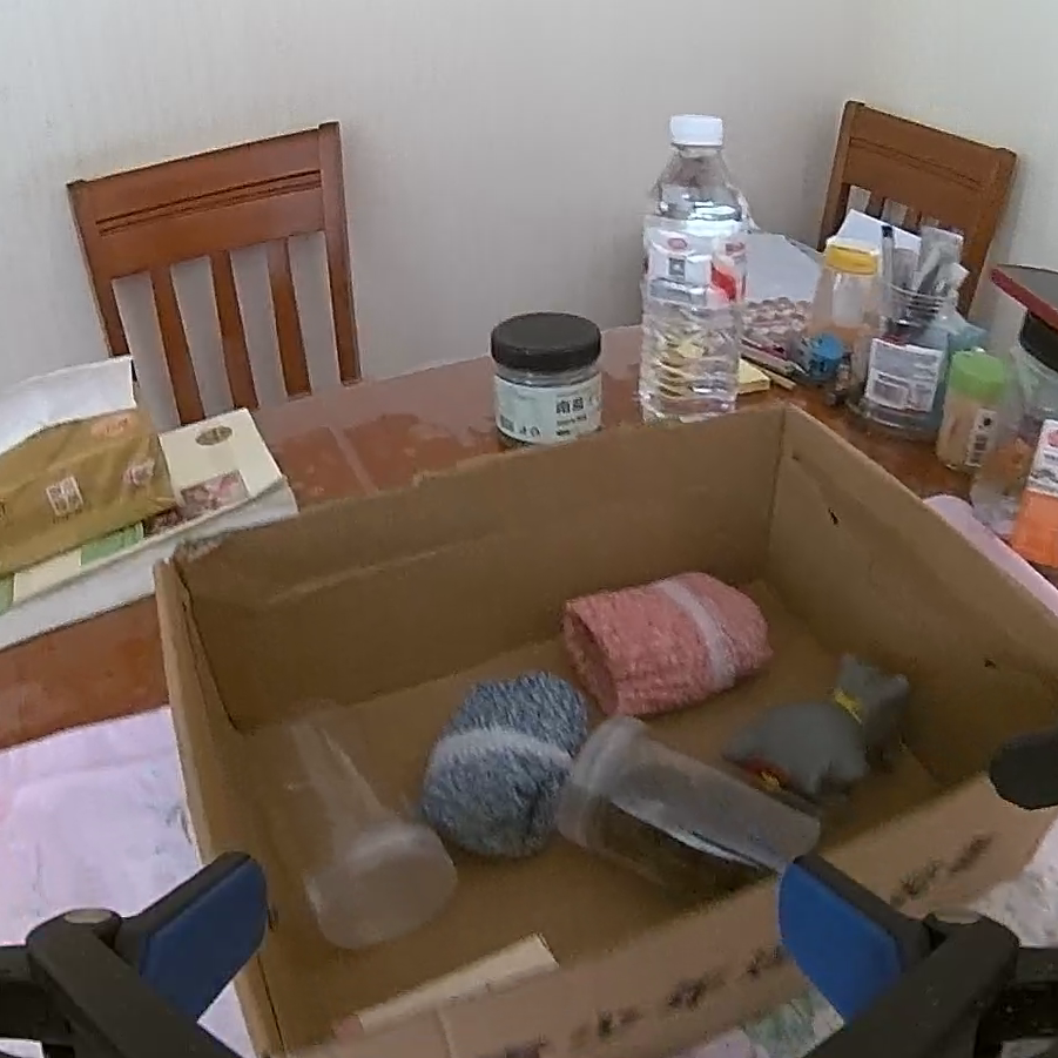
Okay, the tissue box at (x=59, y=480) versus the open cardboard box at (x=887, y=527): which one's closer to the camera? It looks like the open cardboard box is nearer.
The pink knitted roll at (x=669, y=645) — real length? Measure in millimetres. Best guess, 91 millimetres.
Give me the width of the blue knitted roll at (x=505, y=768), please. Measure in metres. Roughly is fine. It measures about 0.05 metres.
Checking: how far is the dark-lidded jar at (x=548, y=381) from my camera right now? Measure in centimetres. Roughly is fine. Around 53 centimetres.
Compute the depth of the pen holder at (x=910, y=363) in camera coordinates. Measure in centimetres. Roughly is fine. 54 centimetres.
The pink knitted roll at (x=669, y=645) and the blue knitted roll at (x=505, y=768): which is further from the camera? The pink knitted roll is further.
